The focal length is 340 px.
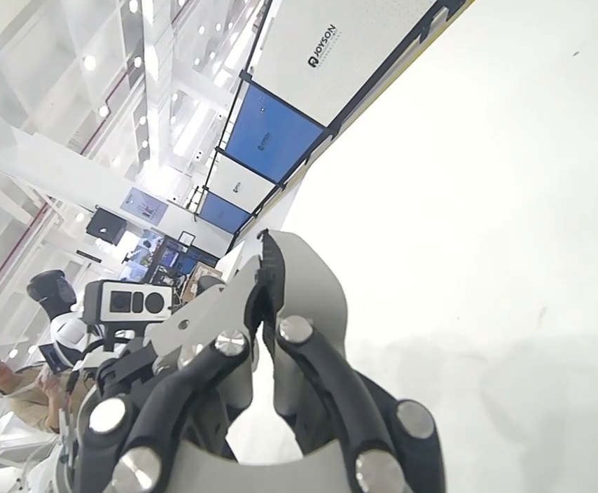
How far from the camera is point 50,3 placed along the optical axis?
178.07 inches

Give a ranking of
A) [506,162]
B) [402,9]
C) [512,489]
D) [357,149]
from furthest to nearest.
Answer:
[402,9]
[357,149]
[506,162]
[512,489]

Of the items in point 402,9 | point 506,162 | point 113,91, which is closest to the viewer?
point 506,162

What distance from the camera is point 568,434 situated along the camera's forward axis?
0.130m

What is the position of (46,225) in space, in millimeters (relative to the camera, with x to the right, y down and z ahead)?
(-4784, -389, 5492)

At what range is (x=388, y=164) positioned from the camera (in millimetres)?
390

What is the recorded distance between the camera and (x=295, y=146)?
3.798 m

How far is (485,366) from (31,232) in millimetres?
7252

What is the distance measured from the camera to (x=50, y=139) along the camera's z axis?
4.768 meters

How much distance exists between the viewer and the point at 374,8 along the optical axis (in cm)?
232.6

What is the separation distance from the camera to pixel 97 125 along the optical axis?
231.88 inches

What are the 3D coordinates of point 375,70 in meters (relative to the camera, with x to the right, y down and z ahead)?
(0.616, -1.426, 2.714)

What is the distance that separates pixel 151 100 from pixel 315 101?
175.34 inches

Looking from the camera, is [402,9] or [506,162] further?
[402,9]

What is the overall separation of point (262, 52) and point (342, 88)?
2.546 feet

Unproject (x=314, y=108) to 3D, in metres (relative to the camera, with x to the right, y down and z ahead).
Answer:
(0.151, -1.352, 3.221)

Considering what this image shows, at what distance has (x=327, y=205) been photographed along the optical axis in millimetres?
516

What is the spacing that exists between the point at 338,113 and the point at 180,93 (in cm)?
446.3

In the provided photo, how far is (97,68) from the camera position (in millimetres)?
5544

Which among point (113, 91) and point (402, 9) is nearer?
point (402, 9)

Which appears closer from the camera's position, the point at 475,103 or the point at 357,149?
the point at 475,103

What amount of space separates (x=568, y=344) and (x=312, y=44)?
301.4cm

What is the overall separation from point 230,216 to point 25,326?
15.553 feet
